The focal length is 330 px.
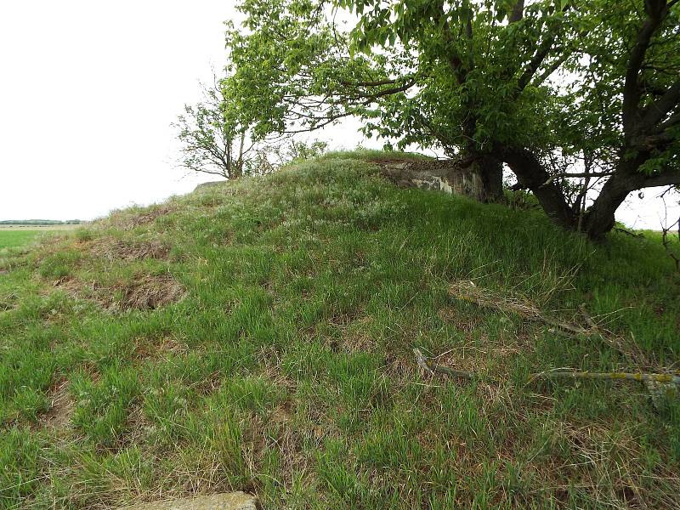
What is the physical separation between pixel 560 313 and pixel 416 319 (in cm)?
166

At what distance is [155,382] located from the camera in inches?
119

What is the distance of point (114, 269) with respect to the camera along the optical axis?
222 inches

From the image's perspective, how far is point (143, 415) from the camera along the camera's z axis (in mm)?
2779

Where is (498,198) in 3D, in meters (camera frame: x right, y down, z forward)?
(4.30, -1.53, 8.97)

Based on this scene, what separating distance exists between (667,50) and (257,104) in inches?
314

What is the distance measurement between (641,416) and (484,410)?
1.06 meters

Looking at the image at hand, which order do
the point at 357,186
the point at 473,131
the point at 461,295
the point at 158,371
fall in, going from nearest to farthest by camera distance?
1. the point at 158,371
2. the point at 461,295
3. the point at 473,131
4. the point at 357,186

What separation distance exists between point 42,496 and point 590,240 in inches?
334

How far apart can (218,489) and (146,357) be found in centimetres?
188

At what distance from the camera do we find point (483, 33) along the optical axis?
6.18m

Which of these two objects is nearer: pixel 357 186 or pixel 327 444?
pixel 327 444

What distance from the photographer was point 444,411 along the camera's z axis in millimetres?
2512

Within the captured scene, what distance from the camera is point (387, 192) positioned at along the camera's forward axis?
298 inches

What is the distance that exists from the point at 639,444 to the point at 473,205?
5737 millimetres

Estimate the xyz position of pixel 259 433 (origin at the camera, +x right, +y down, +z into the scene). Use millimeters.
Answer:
(-608, 1355, 2506)

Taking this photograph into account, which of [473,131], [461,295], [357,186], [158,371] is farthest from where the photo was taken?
[357,186]

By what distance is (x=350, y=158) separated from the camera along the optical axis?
1128 centimetres

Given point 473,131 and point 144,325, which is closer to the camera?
point 144,325

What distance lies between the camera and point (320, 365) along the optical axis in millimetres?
3104

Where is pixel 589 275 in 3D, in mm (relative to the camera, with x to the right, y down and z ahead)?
(3436, 287, 4559)

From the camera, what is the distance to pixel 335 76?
7.27 m

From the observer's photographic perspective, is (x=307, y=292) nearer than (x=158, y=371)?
No
